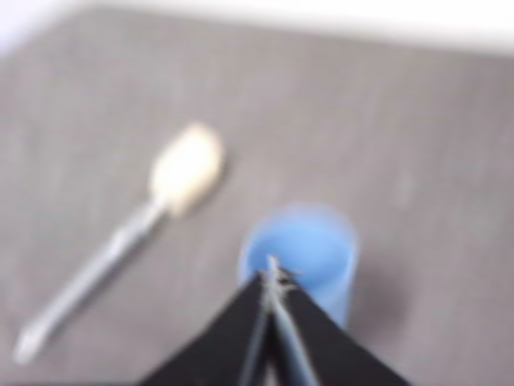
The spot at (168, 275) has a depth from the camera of 20.9 inches.
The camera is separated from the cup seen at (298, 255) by 16.2 inches.
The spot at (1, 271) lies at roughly 22.3 inches from the camera.
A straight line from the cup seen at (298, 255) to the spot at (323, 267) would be 0.9 inches long.
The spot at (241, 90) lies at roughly 30.0 inches from the camera.
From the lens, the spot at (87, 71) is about 34.1 inches away.
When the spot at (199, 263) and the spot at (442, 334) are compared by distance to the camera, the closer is the spot at (442, 334).
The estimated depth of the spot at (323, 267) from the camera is 15.7 inches.
